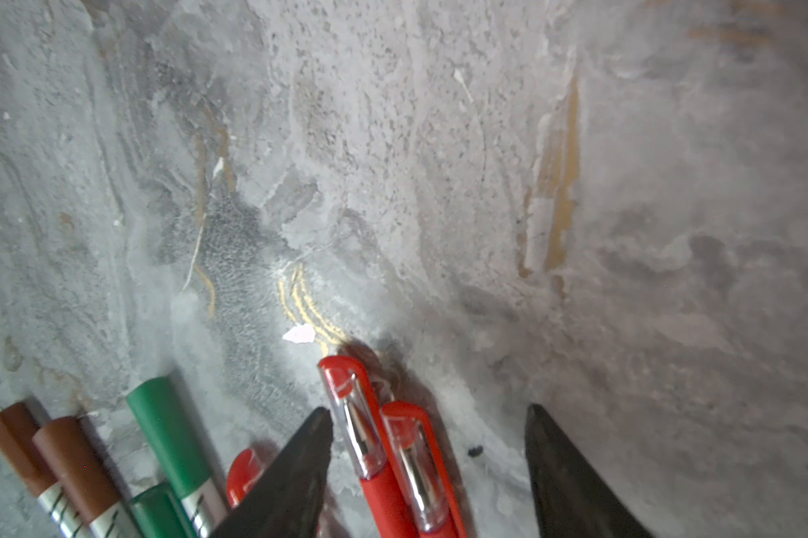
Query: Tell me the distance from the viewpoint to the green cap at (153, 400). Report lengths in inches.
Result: 4.9 inches
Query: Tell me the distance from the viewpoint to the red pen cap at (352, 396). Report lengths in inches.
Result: 4.1 inches
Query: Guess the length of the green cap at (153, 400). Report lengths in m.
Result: 0.042 meters
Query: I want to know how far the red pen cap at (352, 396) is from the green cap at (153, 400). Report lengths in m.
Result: 0.082 meters
